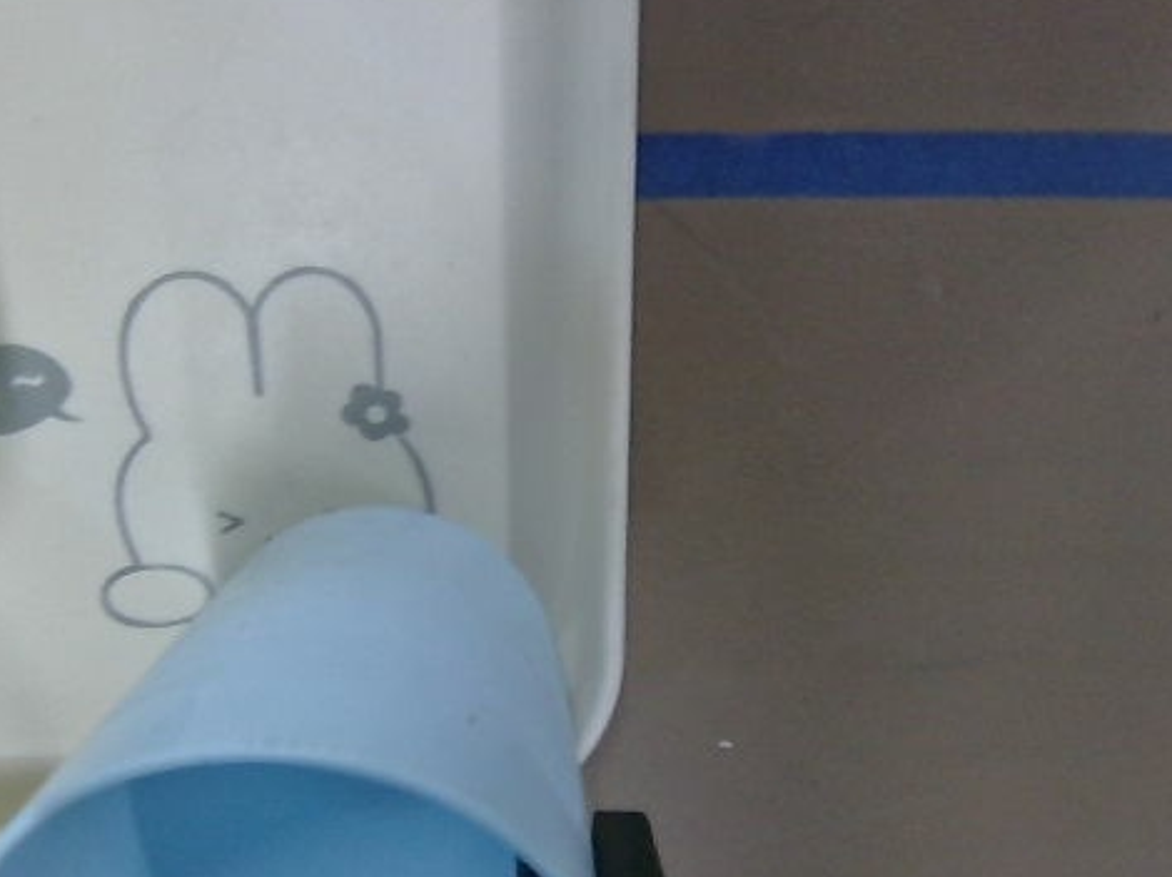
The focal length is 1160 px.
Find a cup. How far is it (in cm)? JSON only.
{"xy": [317, 796], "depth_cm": 18.7}
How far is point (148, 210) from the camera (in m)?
0.18
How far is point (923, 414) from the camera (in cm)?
19.5
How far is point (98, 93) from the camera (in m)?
0.17
